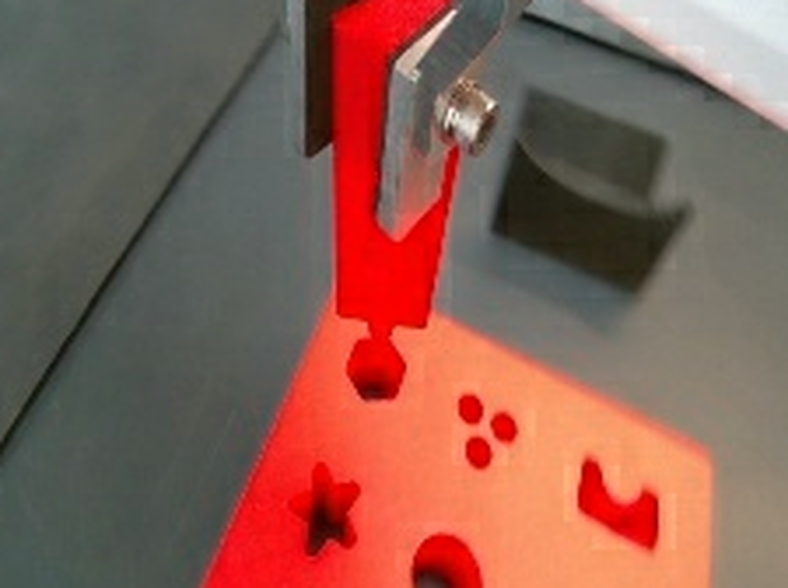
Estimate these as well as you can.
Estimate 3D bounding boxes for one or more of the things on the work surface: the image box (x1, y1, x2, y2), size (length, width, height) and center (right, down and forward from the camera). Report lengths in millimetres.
1. dark gray curved block: [494, 91, 690, 290], [117, 114, 64], [154, -79, 453] mm

